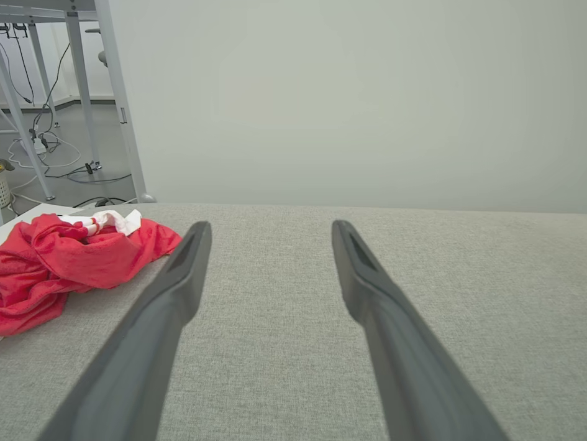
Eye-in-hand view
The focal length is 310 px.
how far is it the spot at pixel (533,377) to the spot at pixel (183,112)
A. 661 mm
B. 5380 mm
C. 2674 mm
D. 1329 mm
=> A. 661 mm
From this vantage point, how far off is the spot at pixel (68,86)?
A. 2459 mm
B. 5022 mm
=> A. 2459 mm
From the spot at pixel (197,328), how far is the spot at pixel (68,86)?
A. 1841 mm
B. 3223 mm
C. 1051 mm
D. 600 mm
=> B. 3223 mm
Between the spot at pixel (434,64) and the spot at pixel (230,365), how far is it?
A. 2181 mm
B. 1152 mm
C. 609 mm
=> C. 609 mm
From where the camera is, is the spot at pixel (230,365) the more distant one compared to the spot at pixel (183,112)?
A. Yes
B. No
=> B. No
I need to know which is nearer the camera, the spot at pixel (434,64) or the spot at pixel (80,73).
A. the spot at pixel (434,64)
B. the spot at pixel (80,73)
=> A. the spot at pixel (434,64)
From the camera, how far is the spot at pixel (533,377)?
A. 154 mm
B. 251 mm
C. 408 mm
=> B. 251 mm
